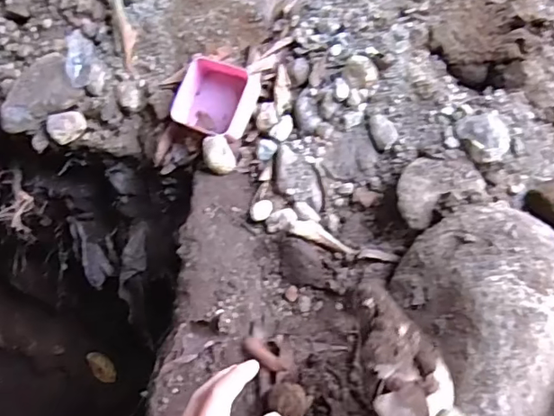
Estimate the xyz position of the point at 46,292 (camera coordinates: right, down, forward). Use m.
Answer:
(-0.564, 0.201, 1.310)

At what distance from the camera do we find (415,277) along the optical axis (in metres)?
0.647

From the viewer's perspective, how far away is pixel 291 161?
80.8 centimetres

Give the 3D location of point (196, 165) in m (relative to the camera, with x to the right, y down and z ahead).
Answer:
(-0.131, -0.071, 0.862)

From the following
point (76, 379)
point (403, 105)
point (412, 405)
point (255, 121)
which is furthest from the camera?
point (76, 379)

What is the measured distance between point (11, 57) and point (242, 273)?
2.119ft

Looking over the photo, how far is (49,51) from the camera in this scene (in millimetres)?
966

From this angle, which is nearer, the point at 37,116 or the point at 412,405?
the point at 412,405

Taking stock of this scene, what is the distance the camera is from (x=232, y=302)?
723mm

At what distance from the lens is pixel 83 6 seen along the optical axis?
3.206 feet

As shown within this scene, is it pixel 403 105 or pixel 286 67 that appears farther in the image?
pixel 286 67

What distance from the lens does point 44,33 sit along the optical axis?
38.68 inches

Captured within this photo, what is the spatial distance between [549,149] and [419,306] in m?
0.315

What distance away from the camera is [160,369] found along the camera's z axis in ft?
2.283

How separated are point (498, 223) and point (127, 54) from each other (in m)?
0.661

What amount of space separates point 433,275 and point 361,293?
134mm

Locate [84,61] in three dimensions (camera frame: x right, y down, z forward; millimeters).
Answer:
(-345, -262, 940)

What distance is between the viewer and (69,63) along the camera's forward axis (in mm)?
934

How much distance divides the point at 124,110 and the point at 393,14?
47.8 cm

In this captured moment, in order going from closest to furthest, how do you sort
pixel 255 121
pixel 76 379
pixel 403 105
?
pixel 403 105 → pixel 255 121 → pixel 76 379

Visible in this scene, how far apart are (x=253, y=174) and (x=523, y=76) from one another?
426 mm

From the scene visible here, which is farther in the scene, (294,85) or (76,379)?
(76,379)

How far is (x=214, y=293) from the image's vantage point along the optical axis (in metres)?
0.735
